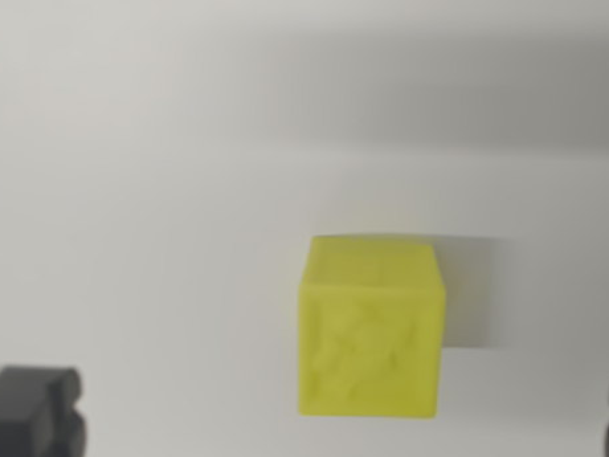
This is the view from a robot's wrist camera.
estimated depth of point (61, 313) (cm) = 32.0
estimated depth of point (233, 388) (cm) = 32.6
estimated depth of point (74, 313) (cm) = 32.0
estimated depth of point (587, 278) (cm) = 29.4
